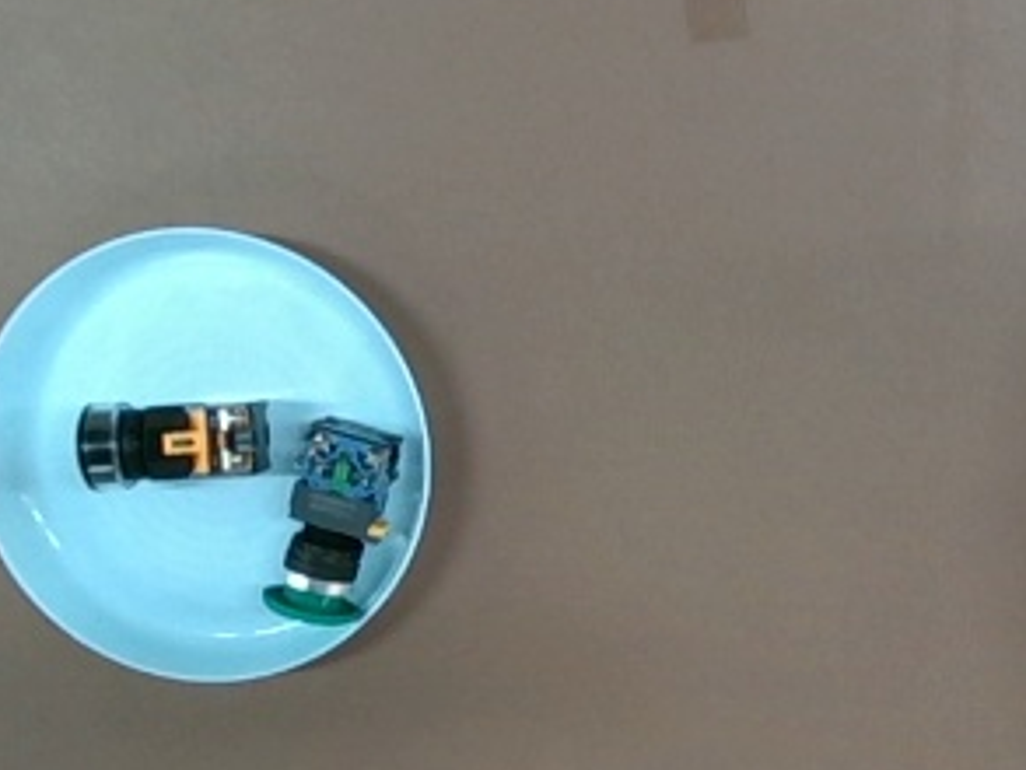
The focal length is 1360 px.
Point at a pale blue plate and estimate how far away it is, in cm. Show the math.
Pixel: (169, 313)
Edges: (201, 229), (201, 680)
Span in pixels = 680 - 229 = 451 px
True span ~ 18.3 cm
Distance = focal length * true span / span in pixels = 1360 * 18.3 / 451 = 55.2 cm
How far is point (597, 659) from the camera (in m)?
0.568
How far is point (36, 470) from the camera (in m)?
0.555
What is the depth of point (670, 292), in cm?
54.7
